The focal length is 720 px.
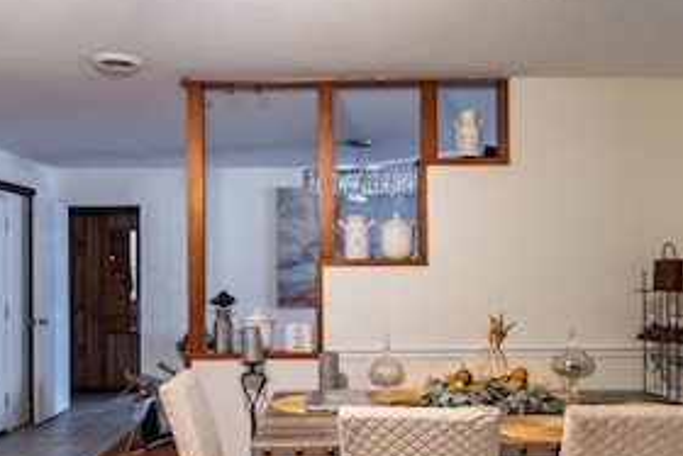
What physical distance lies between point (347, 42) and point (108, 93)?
1617 millimetres

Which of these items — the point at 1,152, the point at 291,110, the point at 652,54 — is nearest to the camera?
the point at 652,54

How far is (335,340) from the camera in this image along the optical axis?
12.7 ft

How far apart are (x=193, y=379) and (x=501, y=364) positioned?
1.36 meters

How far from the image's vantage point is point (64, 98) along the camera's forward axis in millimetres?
4262

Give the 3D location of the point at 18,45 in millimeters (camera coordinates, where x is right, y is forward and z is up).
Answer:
(-1461, 3276, 821)

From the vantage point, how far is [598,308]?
3931mm

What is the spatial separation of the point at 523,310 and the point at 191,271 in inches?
72.0

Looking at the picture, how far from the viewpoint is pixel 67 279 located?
22.7 ft

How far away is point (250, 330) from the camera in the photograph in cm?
374

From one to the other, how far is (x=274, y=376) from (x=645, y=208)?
2.23 metres

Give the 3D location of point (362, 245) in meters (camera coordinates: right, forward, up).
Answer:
(0.12, 3.98, -0.10)

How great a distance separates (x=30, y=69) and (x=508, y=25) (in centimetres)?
235

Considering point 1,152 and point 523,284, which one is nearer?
point 523,284

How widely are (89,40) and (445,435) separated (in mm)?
2376

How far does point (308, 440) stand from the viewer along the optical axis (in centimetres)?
217

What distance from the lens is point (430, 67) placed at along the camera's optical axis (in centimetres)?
372

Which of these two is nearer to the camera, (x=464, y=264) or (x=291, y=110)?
(x=464, y=264)

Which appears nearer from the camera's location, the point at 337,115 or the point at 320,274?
the point at 320,274

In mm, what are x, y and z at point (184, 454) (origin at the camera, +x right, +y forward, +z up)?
(-531, 2373, -770)

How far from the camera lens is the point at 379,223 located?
4286 mm

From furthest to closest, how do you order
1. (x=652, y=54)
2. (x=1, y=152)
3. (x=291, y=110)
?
(x=1, y=152) > (x=291, y=110) > (x=652, y=54)

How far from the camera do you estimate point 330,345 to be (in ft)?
12.7
